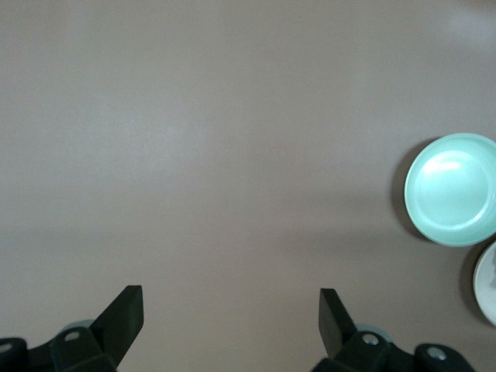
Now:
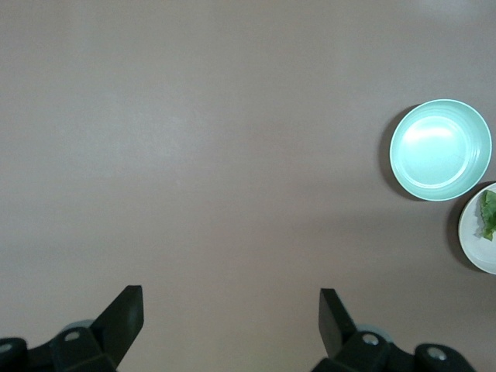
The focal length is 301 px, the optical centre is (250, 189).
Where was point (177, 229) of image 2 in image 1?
[161, 251]
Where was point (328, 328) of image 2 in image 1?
on the gripper
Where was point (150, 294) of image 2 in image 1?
hidden
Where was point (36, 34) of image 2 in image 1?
[23, 21]
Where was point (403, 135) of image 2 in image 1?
[421, 167]
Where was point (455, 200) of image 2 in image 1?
[470, 247]
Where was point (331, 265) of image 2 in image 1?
hidden
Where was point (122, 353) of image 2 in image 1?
on the gripper
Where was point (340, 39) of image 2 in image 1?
[360, 58]
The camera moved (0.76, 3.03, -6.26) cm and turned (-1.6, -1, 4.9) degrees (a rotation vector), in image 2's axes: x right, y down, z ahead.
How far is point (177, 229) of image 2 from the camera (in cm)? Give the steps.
Same point in image 1: (161, 251)
Lens distortion: small
Corrected for the turn = (161, 251) rotated by (1.6, 1, -4.9) degrees = (172, 249)
Disparity in y = 249 - 229 = 20 px
Pixels from centre = 249 - 189 = 60 px
Depth = (focal length * move down - pixels from centre * move ahead) / disparity = (301 * 3.03 - 60 * (-6.26)) / 20 = (912.03 - (-375.6)) / 20 = 1287.63 / 20 = 64.4 cm
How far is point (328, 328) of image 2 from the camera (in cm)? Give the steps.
Same point in image 1: it moves with the camera, so can't triangulate
Estimated depth: about 13.1 cm
